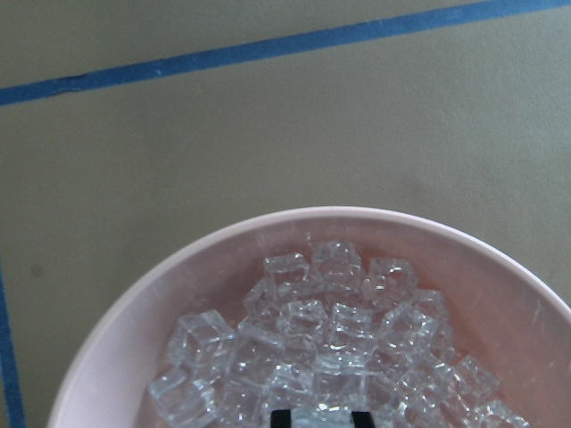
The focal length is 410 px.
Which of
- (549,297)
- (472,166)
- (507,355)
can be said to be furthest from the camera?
(472,166)

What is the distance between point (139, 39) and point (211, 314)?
0.161m

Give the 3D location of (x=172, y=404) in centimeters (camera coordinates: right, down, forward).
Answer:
(-5.3, 9.0, 19.2)

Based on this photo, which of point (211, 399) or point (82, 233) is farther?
point (82, 233)

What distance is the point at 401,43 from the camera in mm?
233

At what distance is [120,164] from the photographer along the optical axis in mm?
237

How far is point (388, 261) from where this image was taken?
0.189m

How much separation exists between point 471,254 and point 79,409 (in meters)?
0.161

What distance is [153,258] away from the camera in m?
0.236

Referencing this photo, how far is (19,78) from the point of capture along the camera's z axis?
23.9 centimetres

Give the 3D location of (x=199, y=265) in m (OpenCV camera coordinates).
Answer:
(-0.033, 0.020, 0.155)

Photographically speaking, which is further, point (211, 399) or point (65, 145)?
point (65, 145)

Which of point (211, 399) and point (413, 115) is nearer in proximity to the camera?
point (211, 399)

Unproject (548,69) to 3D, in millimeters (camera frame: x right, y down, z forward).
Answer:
(147, -80, 231)

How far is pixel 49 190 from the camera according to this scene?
0.238m

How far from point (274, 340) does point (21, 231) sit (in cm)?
16.2

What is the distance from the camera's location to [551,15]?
231mm

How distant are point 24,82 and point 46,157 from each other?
0.046 metres

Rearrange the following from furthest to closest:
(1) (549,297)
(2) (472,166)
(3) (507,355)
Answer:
1. (2) (472,166)
2. (3) (507,355)
3. (1) (549,297)

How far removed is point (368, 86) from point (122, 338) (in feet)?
0.587

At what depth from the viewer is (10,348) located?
9.40 inches

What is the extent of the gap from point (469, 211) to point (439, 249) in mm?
73

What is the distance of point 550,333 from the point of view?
0.164 m
